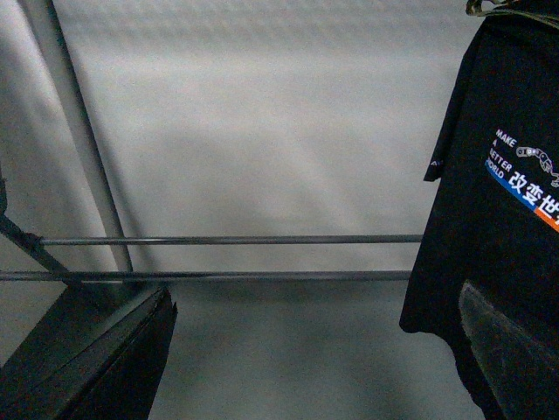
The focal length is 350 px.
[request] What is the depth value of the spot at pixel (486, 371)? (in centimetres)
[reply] Close to 9 centimetres.
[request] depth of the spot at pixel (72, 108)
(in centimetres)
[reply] 127 centimetres.
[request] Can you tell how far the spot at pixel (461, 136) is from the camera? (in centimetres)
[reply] The spot at pixel (461, 136) sits about 65 centimetres away.
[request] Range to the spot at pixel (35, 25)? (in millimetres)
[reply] Approximately 1100 millimetres.
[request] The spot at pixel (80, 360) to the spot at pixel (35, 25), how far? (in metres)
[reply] It comes to 1.42 metres.
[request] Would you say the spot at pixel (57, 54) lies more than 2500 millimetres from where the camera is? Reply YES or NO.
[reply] NO.
